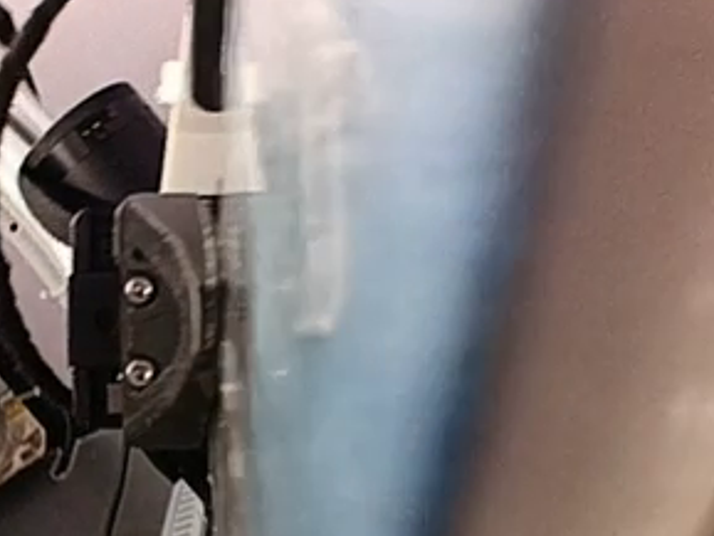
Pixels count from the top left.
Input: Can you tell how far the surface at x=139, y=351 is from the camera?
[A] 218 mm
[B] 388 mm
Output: A
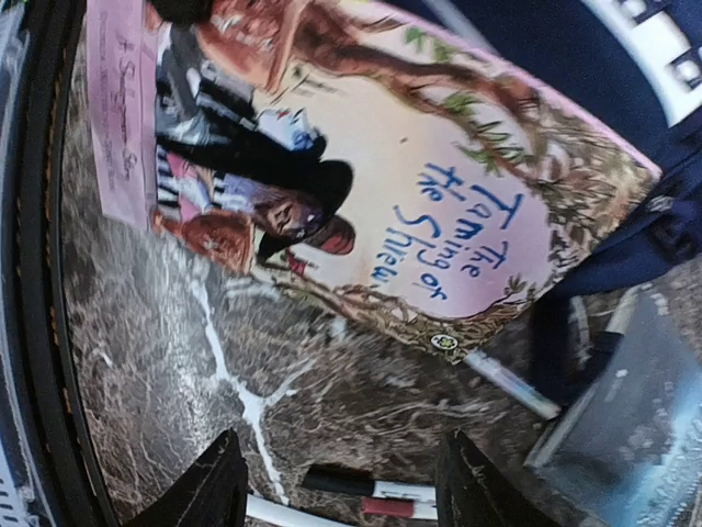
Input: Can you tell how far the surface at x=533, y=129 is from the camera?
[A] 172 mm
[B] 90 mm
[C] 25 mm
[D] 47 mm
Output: B
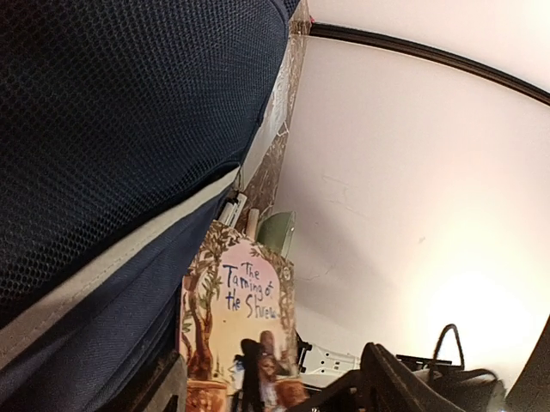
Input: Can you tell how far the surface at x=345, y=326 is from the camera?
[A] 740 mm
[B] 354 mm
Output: A
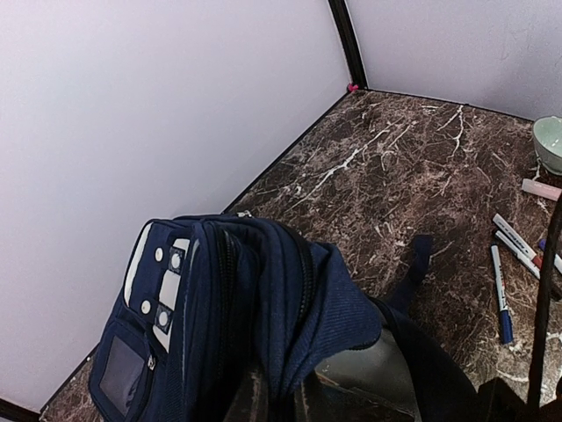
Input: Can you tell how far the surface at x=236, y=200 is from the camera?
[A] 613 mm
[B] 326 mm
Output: A
